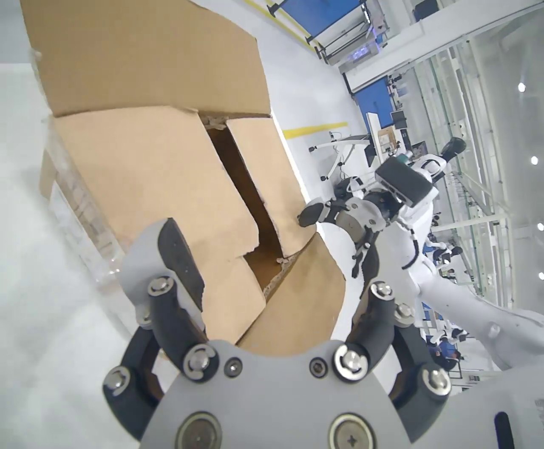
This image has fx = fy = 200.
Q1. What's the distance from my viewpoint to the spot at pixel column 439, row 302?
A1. 0.462 meters

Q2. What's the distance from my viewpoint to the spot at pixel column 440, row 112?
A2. 4.599 meters

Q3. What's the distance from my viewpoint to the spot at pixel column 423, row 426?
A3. 0.052 meters

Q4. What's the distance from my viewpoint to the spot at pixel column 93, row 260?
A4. 0.196 meters

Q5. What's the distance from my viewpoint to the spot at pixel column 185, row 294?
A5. 0.086 meters

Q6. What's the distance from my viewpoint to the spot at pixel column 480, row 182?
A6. 4.672 meters

